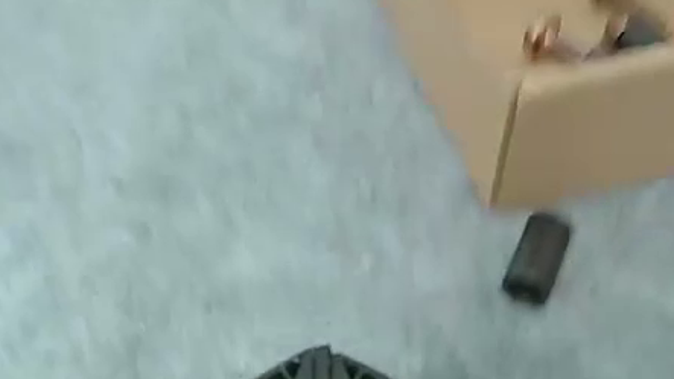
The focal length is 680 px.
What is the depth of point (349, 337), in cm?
25.4
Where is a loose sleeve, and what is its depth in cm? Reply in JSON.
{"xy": [537, 254], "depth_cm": 25.8}
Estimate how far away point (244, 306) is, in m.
0.26
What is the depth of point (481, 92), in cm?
26.0
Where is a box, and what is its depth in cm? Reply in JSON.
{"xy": [648, 116], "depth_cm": 26.2}
